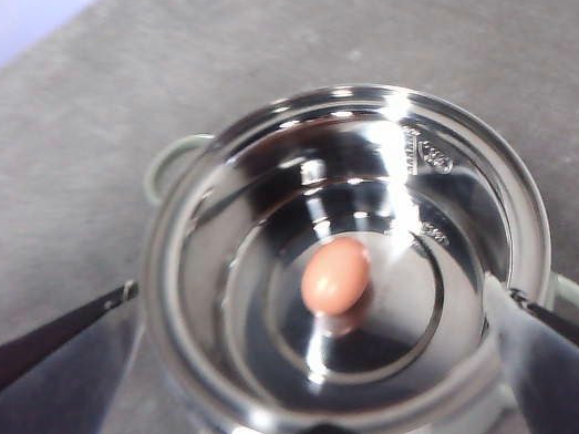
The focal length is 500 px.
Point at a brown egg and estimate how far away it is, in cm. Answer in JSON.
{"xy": [335, 278], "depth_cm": 33.3}
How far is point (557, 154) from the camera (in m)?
0.46
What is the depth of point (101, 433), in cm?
38.7
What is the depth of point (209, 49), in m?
0.63
